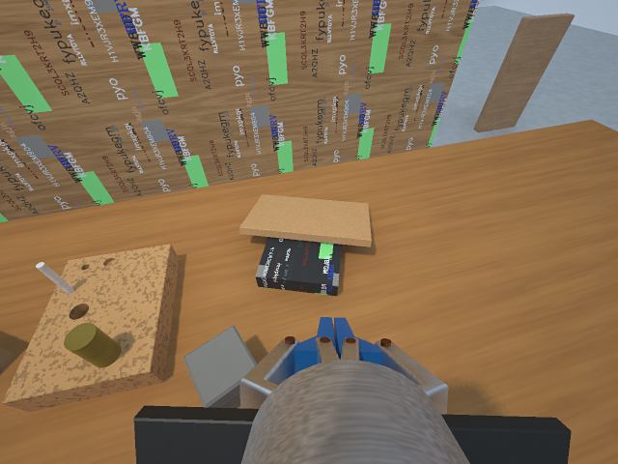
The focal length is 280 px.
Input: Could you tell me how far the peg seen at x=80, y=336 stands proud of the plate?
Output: 3.0 centimeters.
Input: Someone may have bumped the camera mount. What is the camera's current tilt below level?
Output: 47°.
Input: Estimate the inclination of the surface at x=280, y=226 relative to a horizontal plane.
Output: 13°.
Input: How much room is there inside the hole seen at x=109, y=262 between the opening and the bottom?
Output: 0.4 centimeters.
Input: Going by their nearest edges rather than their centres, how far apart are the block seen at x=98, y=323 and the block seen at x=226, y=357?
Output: 2.3 centimeters.
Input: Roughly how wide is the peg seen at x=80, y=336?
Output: 1.7 centimeters.
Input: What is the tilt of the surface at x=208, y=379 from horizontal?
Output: 0°.
